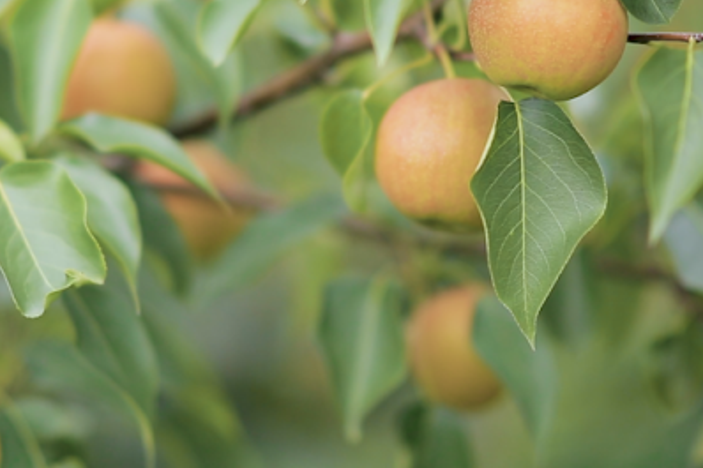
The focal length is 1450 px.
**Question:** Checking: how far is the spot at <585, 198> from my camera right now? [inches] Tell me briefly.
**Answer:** The spot at <585, 198> is at a depth of 22 inches.

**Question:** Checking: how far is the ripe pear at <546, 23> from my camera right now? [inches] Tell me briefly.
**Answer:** The ripe pear at <546, 23> is at a depth of 22 inches.

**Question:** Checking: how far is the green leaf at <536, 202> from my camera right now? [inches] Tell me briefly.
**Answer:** The green leaf at <536, 202> is at a depth of 23 inches.

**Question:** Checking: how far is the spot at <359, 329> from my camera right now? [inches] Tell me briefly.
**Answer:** The spot at <359, 329> is at a depth of 32 inches.

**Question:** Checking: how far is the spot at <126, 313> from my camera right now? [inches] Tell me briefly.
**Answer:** The spot at <126, 313> is at a depth of 29 inches.

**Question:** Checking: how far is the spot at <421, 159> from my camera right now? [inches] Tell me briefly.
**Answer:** The spot at <421, 159> is at a depth of 24 inches.

